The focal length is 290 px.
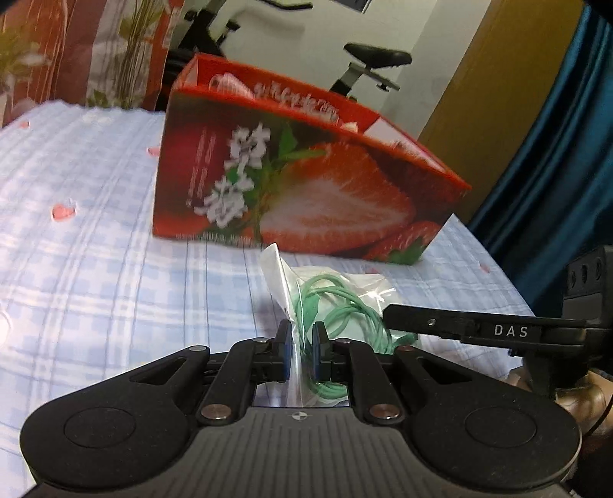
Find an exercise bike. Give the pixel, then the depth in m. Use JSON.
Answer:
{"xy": [368, 65], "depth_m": 0.825}

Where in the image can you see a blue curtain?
(556,161)

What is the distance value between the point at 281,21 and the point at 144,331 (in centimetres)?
133.3

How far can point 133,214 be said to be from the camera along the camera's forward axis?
8.99 inches

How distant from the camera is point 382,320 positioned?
0.194m

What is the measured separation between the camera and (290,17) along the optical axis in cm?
91.7

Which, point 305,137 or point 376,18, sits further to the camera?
point 376,18

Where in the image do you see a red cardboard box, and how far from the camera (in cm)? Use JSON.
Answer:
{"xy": [307, 184], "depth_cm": 22.3}

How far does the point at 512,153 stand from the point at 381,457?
3.243 ft

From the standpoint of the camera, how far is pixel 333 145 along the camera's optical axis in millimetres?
202

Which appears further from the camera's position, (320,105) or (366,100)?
(366,100)

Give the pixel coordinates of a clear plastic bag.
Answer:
[284,276]

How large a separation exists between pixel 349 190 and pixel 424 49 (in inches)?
44.91

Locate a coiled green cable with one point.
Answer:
[339,310]

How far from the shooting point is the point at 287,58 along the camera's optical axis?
3.424ft

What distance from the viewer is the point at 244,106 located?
164mm

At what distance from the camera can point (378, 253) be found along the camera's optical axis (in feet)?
1.029

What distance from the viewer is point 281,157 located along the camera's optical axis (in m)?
0.200

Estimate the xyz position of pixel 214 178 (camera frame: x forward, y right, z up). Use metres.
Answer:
(0.197, -0.063, 0.059)

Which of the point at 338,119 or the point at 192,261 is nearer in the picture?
the point at 192,261

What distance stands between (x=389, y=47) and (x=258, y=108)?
49.74 inches

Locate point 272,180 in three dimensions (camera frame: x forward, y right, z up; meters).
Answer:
(0.212, -0.021, 0.060)
